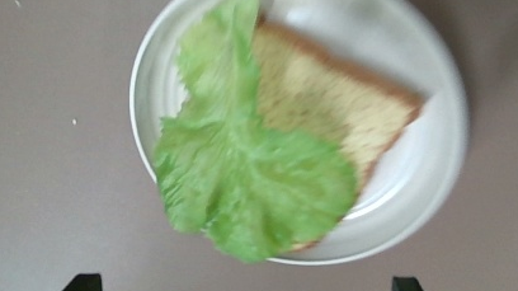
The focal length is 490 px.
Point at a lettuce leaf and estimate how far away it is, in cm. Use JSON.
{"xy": [263, 189], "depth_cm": 29.5}
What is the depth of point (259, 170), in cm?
28.7
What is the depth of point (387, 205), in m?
0.315
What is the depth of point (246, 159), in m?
0.282
